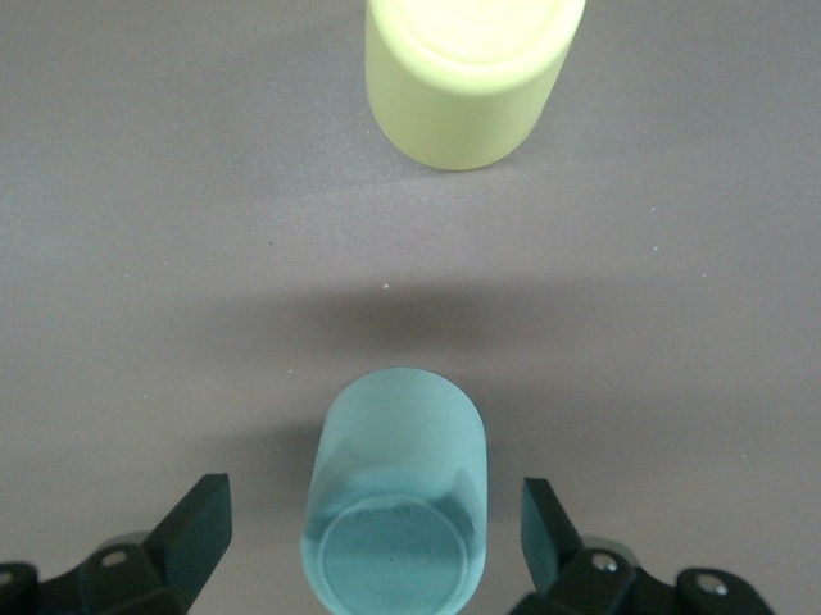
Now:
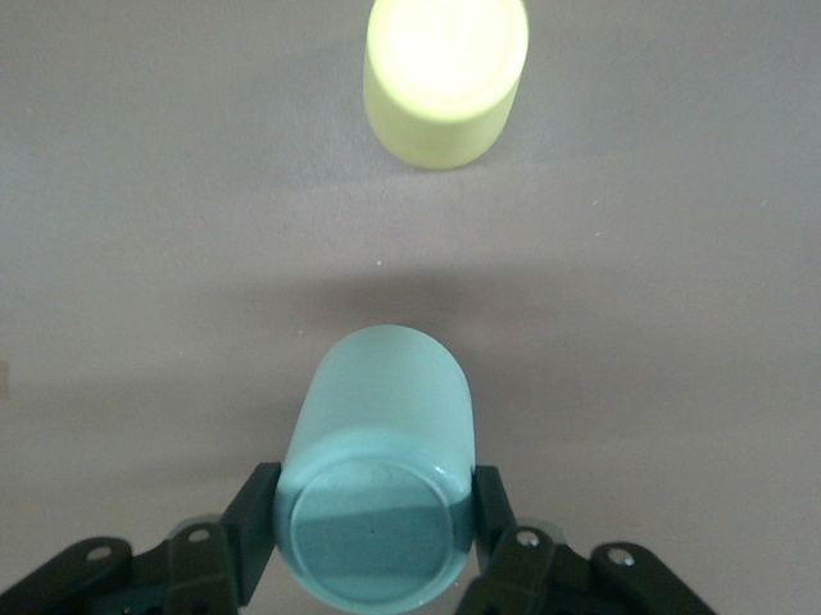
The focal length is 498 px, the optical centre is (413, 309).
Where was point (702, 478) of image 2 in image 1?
[791, 550]
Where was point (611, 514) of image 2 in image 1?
hidden
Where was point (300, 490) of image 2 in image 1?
moved
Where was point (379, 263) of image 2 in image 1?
[386, 285]
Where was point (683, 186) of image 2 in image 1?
[761, 187]
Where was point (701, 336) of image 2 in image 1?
[786, 372]
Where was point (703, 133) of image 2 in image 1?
[787, 122]
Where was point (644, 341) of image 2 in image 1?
[715, 379]
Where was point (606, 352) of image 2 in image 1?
[667, 394]
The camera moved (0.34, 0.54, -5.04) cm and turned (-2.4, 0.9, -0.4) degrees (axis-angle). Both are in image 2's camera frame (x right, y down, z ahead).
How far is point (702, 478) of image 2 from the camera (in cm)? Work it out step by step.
In image 1: (791, 550)
Lens distortion: small
With the camera's turn undone = (791, 550) rotated by (2.4, -0.9, 0.4) degrees = (770, 525)
Parallax in x = 770 − 702 = 68 px
Pixels from centre = 770 − 413 = 357 px
Depth = (focal length × move right − pixels from centre × move ahead) / parallax = (498 × 0.34 − 357 × (-5.04)) / 68 = (169.32 − (-1799.28)) / 68 = 1968.6 / 68 = 28.9 cm
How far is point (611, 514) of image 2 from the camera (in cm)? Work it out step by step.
In image 1: hidden, so can't triangulate
Depth by eye ≈ 29.4 cm
